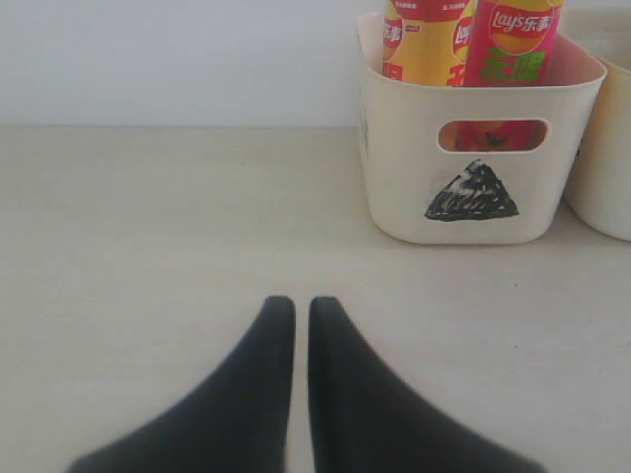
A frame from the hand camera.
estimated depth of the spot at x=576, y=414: 31.7 centimeters.
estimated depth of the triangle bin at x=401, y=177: 41.9 centimeters.
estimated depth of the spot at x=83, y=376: 33.5 centimeters.
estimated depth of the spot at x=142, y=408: 31.7 centimeters.
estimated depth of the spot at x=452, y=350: 35.6 centimeters.
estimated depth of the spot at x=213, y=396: 7.6 centimeters.
